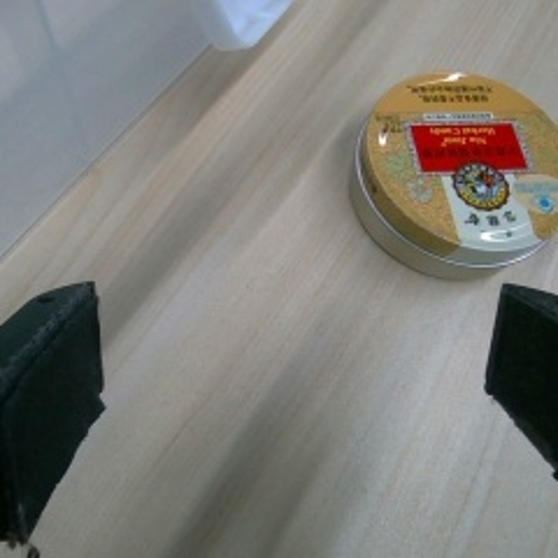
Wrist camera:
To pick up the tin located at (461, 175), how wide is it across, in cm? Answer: Maybe 6.7 centimetres.
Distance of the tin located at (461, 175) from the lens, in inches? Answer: The depth is 6.2 inches.
